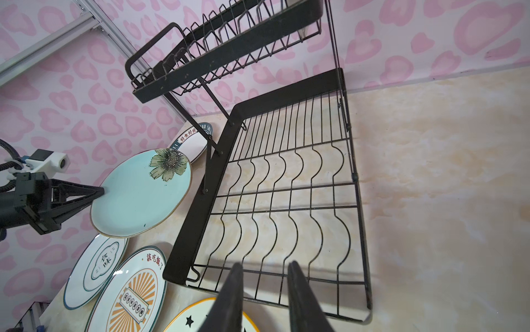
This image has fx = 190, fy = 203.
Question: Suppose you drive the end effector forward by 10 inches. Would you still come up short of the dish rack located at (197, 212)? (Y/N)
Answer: N

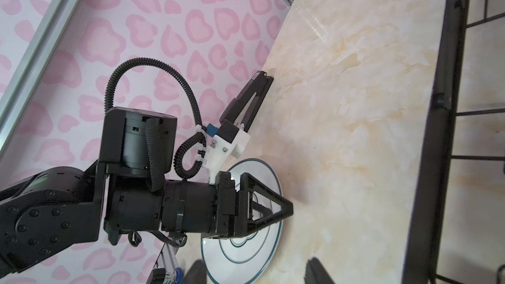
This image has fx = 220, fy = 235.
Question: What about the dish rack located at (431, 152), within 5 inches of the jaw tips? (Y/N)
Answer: N

